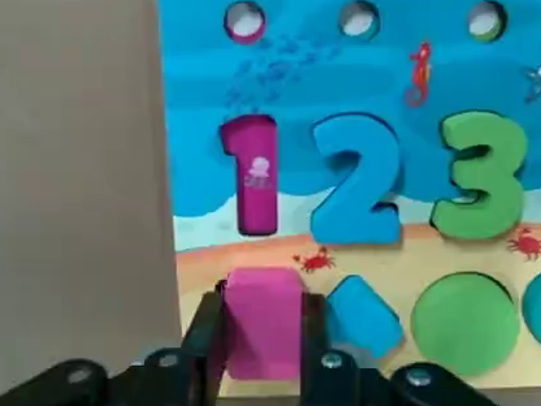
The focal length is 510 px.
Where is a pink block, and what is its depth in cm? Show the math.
Location: (262, 298)
Edges: (264, 268), (264, 379)
Span in pixels = 379 - 268 = 111 px
Real span ≈ 3.3 cm
Distance = focal length · real span / span in pixels = 510 · 3.3 / 111 = 15.2 cm
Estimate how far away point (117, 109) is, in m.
0.16
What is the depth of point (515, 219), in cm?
15.6
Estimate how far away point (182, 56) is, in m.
0.15
